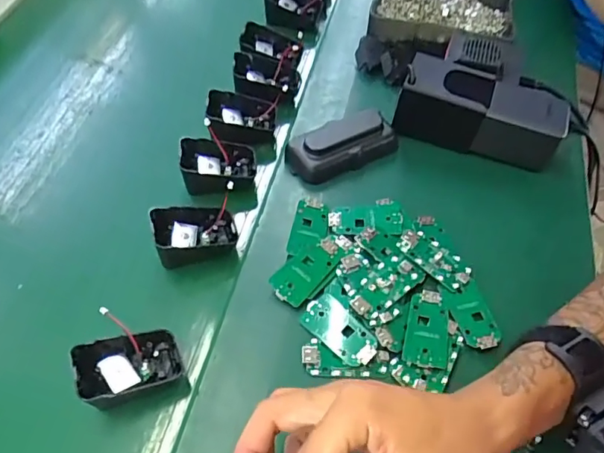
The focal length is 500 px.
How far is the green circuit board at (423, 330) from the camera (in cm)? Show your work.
Edge pixels: (434, 292), (422, 368)
Real size ≈ 5.9 cm
Size in the image = √((434 − 422)² + (368 − 292)²) = 77 px
Distance = focal length × real size ÷ size in the image = 500 × 5.9 ÷ 77 = 38.3 cm
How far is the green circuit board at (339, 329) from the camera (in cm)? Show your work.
Edge pixels: (308, 302), (372, 359)
Real size ≈ 6.5 cm
Size in the image = √((372 − 308)² + (359 − 302)²) = 86 px
Distance = focal length × real size ÷ size in the image = 500 × 6.5 ÷ 86 = 37.8 cm
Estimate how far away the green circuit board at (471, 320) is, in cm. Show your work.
Edge pixels: (463, 288), (494, 348)
Real size ≈ 5.3 cm
Size in the image = √((494 − 463)² + (348 − 288)²) = 68 px
Distance = focal length × real size ÷ size in the image = 500 × 5.3 ÷ 68 = 39.0 cm
